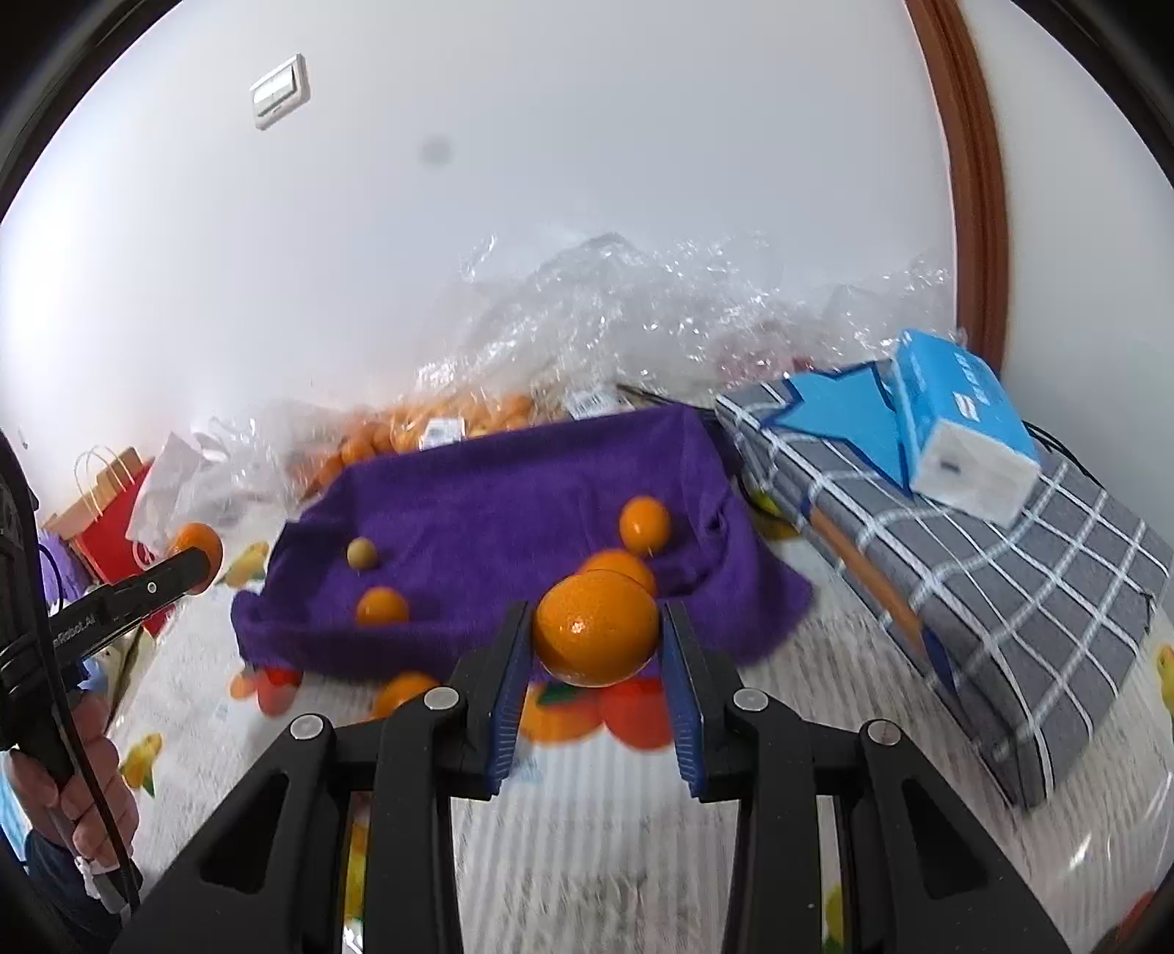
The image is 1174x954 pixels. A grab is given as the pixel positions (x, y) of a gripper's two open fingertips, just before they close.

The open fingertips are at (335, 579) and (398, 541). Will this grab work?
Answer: Yes

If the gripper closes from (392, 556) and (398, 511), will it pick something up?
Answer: No

